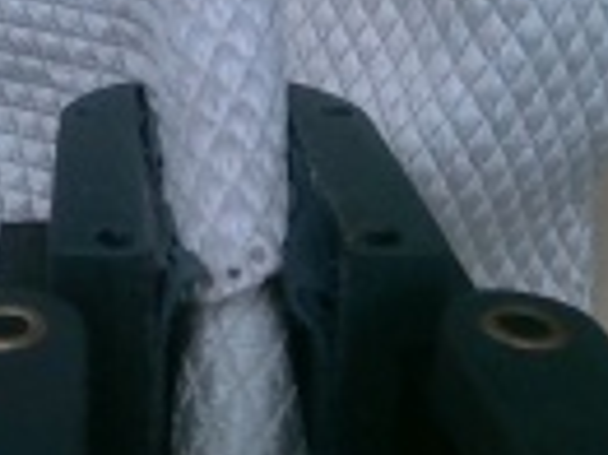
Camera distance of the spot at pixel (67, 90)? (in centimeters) Roughly 11.8 cm.
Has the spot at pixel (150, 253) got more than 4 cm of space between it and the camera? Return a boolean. True
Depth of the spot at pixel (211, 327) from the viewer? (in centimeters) Roughly 8.9 cm.
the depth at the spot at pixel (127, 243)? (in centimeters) Roughly 7.9 cm.
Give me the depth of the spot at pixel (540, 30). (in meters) Roughly 0.105 m.
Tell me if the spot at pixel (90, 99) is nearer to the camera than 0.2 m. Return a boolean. True
